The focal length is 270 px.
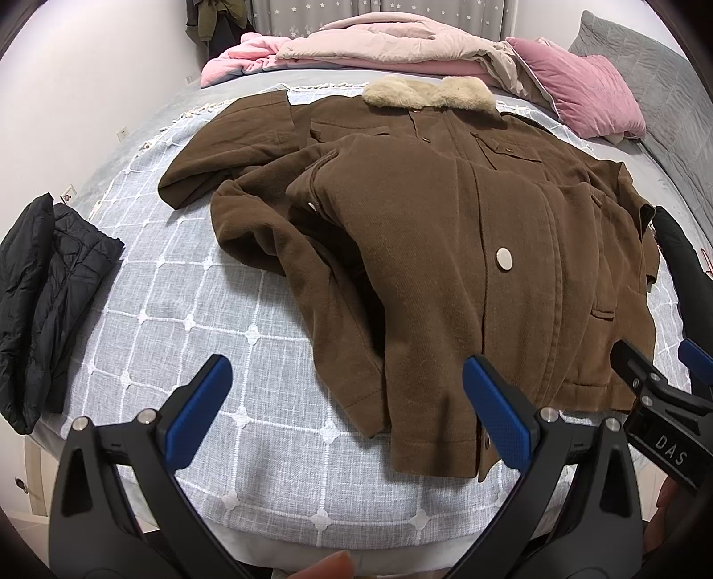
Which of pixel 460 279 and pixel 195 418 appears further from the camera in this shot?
pixel 460 279

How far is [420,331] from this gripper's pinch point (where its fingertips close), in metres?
0.05

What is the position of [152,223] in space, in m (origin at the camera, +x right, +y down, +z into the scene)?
(-0.272, -0.092, 0.311)

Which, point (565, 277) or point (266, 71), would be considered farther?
point (266, 71)

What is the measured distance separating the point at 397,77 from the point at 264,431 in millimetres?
642

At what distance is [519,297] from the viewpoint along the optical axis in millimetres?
155

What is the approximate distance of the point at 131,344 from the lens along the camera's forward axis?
0.21 meters

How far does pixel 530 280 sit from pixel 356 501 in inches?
7.62

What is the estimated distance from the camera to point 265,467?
162 millimetres

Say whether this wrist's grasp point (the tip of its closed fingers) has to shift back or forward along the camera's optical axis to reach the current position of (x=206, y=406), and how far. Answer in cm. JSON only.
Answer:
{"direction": "back", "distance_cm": 4.7}

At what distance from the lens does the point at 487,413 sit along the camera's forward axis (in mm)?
85

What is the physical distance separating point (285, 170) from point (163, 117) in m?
0.68

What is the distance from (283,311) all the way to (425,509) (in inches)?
7.74

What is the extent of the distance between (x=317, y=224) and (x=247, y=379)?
135 millimetres

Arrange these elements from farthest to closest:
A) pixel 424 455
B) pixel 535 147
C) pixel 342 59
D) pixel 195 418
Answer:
pixel 342 59 → pixel 535 147 → pixel 424 455 → pixel 195 418

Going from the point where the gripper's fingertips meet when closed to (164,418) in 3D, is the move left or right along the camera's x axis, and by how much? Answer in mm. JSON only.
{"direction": "left", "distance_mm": 55}

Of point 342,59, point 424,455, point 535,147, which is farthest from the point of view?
point 342,59

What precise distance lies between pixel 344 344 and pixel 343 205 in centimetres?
9.0

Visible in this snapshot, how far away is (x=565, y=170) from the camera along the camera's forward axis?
13.65 inches

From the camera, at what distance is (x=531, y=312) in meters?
0.15

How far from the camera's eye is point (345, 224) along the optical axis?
0.17 metres

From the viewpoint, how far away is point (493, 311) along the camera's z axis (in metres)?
0.15

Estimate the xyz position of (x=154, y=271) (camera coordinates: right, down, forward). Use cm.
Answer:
(-22.0, -2.0, 26.3)

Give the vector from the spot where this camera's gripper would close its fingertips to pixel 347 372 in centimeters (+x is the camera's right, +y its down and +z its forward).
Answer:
(0.2, 1.9, 4.3)

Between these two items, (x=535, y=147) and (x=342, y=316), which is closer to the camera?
(x=342, y=316)

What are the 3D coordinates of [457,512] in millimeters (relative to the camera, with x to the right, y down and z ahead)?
(81, 161, 137)

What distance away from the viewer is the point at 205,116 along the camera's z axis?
465 mm
